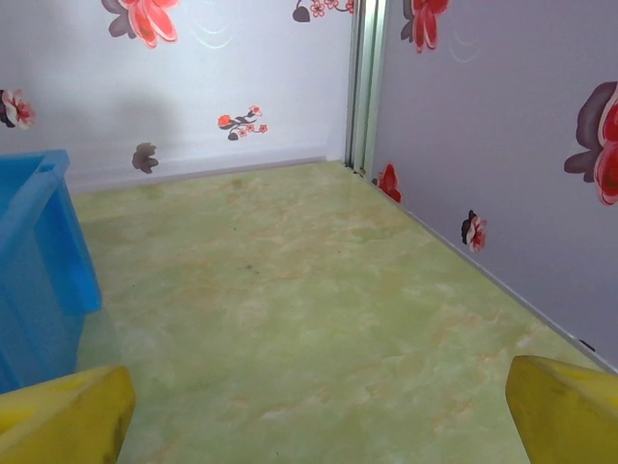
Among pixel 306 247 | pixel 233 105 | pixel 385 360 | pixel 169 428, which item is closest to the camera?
pixel 169 428

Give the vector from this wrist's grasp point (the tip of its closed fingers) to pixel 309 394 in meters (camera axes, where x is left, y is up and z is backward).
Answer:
(0.003, -0.060, -0.131)

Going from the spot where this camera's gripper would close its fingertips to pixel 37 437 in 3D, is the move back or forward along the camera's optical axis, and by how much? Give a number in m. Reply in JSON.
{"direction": "back", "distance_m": 0.028}

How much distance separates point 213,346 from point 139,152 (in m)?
0.342

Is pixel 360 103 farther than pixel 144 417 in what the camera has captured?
Yes

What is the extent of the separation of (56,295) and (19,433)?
186mm

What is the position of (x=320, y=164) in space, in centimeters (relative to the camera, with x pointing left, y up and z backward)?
(-1.2, 9.9, -55.0)

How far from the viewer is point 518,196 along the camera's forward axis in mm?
361

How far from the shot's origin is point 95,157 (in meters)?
0.477

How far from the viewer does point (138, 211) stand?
1.373 ft

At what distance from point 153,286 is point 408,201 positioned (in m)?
0.361

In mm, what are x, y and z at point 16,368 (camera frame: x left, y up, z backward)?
(125, -58, -158)

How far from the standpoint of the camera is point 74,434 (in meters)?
0.073

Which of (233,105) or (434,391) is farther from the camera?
(233,105)

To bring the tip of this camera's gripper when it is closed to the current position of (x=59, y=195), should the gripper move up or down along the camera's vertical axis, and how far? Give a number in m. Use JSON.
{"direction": "up", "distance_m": 0.059}

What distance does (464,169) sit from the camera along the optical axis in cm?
42.0

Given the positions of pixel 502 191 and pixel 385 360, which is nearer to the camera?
pixel 385 360

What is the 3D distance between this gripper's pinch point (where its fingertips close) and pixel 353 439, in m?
0.133

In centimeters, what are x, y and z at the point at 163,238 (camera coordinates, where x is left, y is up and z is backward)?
(14.6, -0.6, -36.9)

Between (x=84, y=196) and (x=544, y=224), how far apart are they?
0.498 metres

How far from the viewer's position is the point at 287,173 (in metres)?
0.518

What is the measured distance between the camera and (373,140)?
583 millimetres

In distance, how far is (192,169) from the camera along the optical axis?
1.737 feet

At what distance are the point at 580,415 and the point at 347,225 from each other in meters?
0.333

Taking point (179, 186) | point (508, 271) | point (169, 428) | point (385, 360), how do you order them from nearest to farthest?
point (169, 428) < point (385, 360) < point (508, 271) < point (179, 186)

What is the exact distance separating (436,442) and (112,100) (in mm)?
486

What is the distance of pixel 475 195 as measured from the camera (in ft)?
1.352
